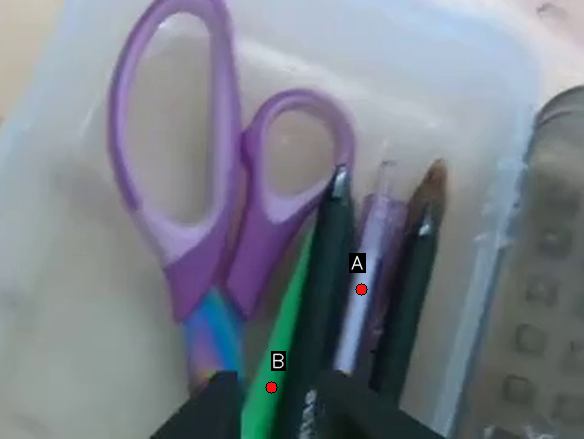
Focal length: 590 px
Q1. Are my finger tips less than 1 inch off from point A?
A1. No.

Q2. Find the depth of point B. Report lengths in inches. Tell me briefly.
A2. That's 6 inches.

